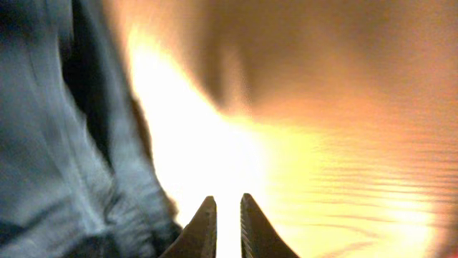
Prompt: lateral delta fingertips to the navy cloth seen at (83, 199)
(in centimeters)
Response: 9.3 to the left

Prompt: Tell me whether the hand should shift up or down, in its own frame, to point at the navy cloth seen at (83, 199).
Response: down

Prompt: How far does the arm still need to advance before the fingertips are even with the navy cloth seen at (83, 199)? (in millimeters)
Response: 43

